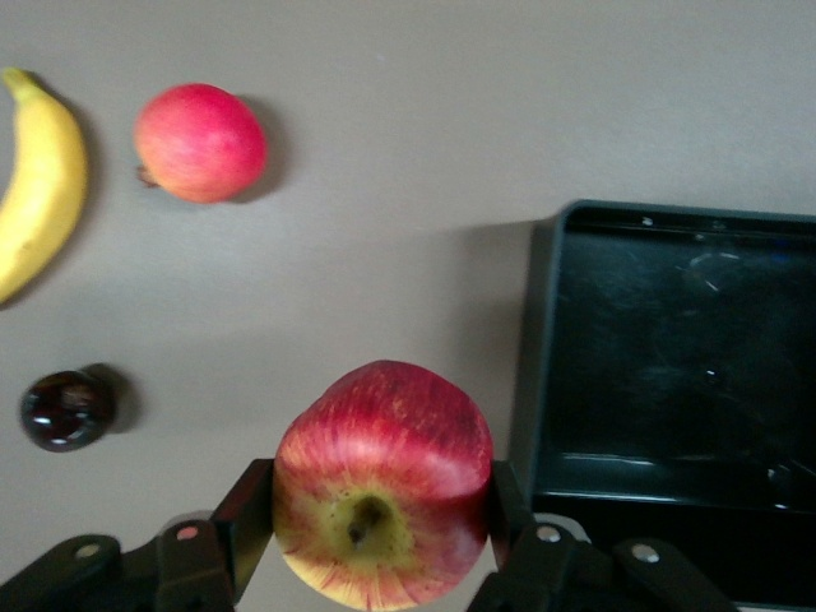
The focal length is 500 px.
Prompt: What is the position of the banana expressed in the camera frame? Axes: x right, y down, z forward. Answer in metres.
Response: -0.257, -0.079, 0.341

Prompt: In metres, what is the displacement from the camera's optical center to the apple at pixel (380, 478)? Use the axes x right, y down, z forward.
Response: -0.009, 0.045, 0.134

